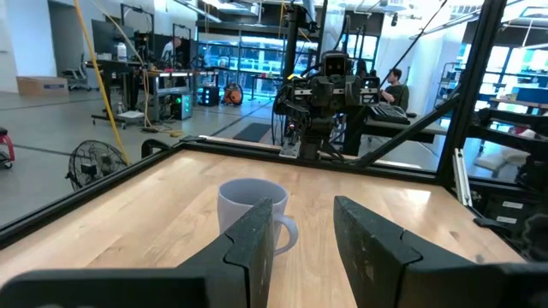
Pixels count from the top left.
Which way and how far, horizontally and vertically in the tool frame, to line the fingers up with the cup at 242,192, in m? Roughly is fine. Move the gripper 0.06 m to the left and 0.12 m down.
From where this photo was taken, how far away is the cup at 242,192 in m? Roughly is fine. 0.39 m from the camera.
